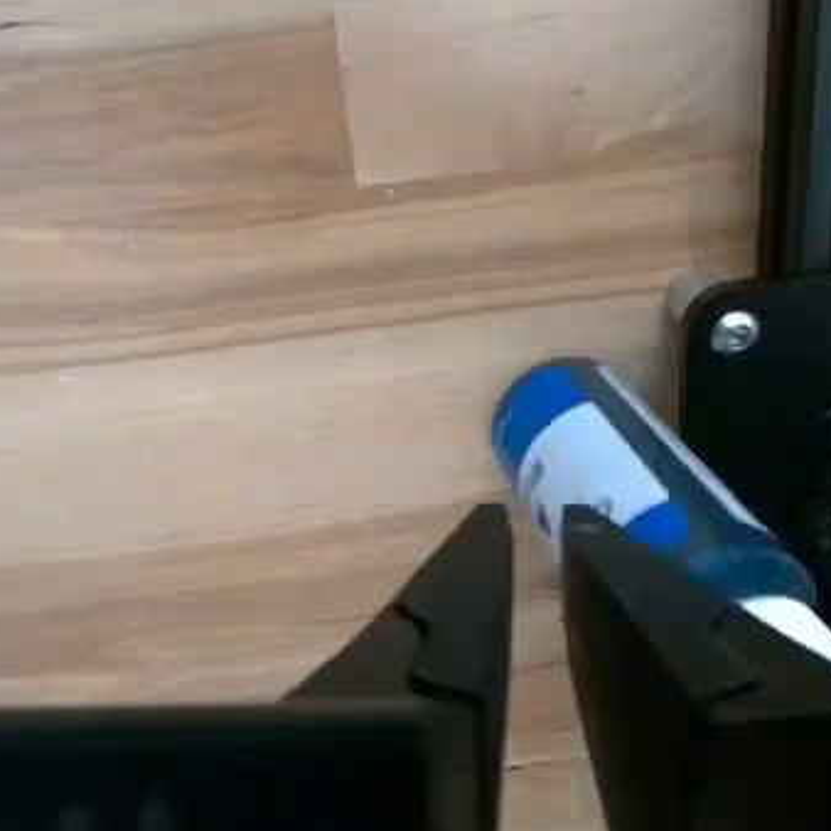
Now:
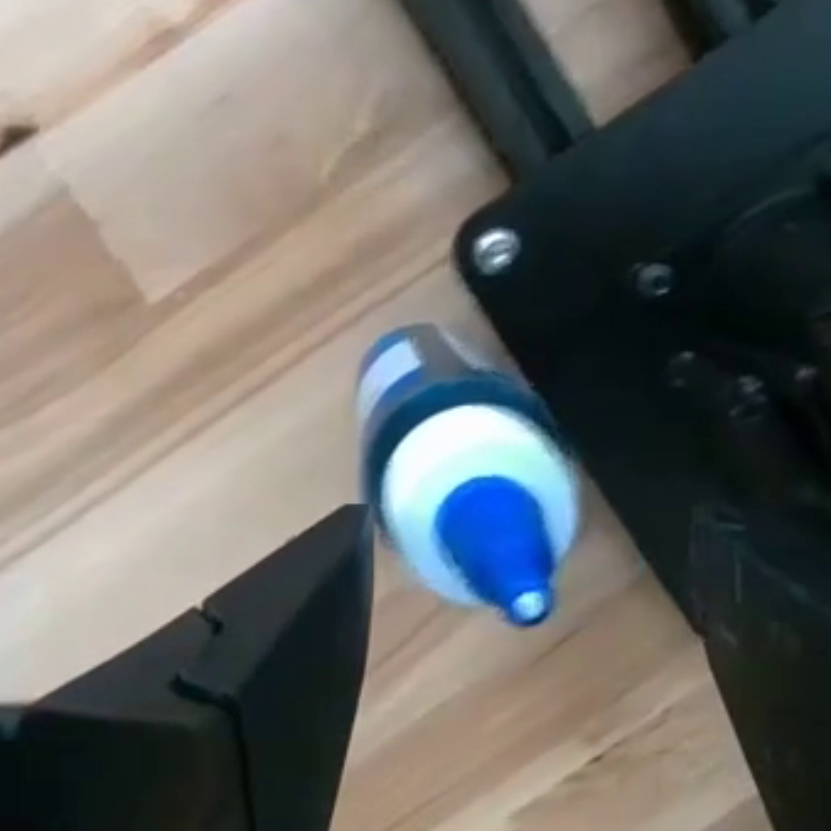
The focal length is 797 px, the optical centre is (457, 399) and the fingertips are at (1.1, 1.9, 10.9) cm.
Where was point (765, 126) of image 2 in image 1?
out of view
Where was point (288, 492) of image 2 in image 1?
[395, 428]
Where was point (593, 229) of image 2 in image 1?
[827, 357]
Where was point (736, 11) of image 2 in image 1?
out of view
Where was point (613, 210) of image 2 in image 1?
out of view
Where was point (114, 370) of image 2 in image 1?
[283, 229]
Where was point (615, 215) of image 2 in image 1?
out of view
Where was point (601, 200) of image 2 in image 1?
out of view
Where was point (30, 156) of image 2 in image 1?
out of view
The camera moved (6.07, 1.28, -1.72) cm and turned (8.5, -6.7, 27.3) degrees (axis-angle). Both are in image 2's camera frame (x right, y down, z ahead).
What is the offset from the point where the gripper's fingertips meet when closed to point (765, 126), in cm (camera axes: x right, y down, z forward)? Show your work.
Same point in image 1: out of view, so can't triangulate
Estimated depth ≈ 17.8 cm
Right of the camera = (x - centre x) × depth / focal length = (765 - 457) × 17.8 / 797 = 6.9 cm
Down from the camera = (y - centre y) × depth / focal length = (126 - 399) × 17.8 / 797 = -6.1 cm
From the fingertips = (right, down, depth) - fingertips = (6.9, -6.1, 17.8) - (1.1, 1.9, 10.9) = (5.8, -8.0, 6.9) cm
If I closed now, would that point be between the fingertips? no
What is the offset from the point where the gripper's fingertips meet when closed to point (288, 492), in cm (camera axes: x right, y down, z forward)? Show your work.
Same point in image 1: (395, 428)
Lens distortion: small
Without the rotation = (395, 428) rotated by (-8.5, 6.7, -27.3) degrees = (533, 547)
Disparity in x = 533 - 288 = 245 px
Pixels from centre = 533 - 457 = 76 px
Depth = (focal length × move right - pixels from centre × move ahead) / disparity = (797 × 6.07 - 76 × (-1.72)) / 245 = (4837.79 - (-130.72)) / 245 = 4968.51 / 245 = 20.3 cm
Right of the camera = (x - centre x) × depth / focal length = (288 - 457) × 20.3 / 797 = -4.3 cm
Down from the camera = (y - centre y) × depth / focal length = (492 - 399) × 20.3 / 797 = 2.4 cm
From the fingertips = (right, down, depth) - fingertips = (-4.3, 2.4, 20.3) - (1.1, 1.9, 10.9) = (-5.4, 0.5, 9.4) cm
If I closed now, would that point be between the fingertips? no
